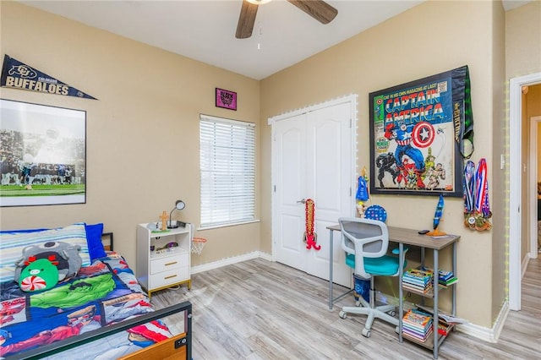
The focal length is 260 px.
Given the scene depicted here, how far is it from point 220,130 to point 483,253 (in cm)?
327

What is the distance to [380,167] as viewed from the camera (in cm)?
267

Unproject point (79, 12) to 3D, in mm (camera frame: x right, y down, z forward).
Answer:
(-1872, -1648, 2523)

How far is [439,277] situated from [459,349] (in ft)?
1.69

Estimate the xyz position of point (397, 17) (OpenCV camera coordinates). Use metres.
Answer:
(1.27, -1.63, 2.57)

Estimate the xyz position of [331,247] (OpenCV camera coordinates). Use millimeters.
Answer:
(617, 676, 2586)

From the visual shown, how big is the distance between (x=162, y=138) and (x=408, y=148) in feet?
9.20

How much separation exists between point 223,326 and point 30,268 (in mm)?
1528

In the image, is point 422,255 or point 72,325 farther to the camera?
point 422,255

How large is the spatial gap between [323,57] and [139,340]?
3.39 metres

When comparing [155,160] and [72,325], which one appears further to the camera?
[155,160]

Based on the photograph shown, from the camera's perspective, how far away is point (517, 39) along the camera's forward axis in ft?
7.84

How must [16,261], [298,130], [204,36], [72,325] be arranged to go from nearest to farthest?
[72,325], [16,261], [204,36], [298,130]

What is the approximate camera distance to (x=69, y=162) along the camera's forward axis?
260 centimetres

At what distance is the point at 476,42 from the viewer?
82.5 inches

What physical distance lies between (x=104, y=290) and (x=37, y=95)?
2014 millimetres

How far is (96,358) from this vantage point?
1135 mm

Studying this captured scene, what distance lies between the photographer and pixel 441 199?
2.24m

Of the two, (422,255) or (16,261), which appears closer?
(16,261)

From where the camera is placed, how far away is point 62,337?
127 cm

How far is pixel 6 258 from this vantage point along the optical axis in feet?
6.35

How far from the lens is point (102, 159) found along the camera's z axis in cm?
280

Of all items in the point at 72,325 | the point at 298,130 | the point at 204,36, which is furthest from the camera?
the point at 298,130
